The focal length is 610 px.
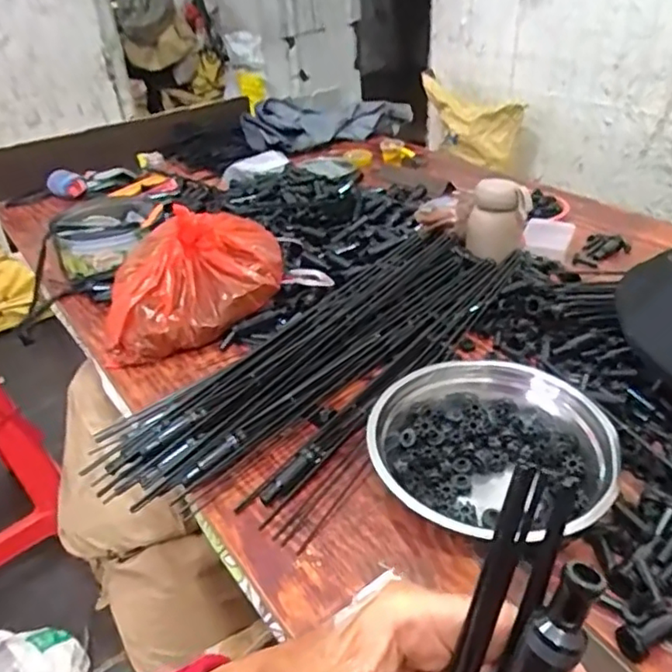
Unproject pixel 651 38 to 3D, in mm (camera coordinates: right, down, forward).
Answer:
(928, -876, 1793)

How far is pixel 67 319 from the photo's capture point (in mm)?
951

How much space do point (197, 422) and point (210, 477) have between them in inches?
2.54

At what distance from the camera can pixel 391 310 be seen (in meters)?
0.799

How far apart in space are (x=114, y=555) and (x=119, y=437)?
1.730 ft

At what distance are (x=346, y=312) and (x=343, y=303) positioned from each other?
0.019m

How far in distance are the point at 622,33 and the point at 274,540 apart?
196.6 cm

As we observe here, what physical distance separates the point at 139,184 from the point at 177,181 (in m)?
0.087

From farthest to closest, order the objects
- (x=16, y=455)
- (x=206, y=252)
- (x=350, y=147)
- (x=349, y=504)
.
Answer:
(x=350, y=147), (x=16, y=455), (x=206, y=252), (x=349, y=504)

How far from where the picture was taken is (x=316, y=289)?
85.6 centimetres

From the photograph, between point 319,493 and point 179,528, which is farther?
point 179,528

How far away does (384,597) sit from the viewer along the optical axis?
9.80 inches

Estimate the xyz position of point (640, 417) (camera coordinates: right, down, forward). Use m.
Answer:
(0.321, 0.086, 0.643)

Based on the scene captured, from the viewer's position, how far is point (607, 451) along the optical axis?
1.766 ft

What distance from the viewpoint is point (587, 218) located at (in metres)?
1.096

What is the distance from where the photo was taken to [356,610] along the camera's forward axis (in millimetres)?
250

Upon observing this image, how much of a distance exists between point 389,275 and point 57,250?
0.547 m

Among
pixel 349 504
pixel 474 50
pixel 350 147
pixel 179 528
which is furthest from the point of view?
pixel 474 50

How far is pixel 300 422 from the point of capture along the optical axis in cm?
66.2

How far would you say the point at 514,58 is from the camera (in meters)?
2.197

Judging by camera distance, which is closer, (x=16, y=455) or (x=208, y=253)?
(x=208, y=253)

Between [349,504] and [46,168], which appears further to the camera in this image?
[46,168]

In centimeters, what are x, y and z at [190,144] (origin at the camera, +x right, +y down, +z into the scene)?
(-36.5, -48.0, 152.9)
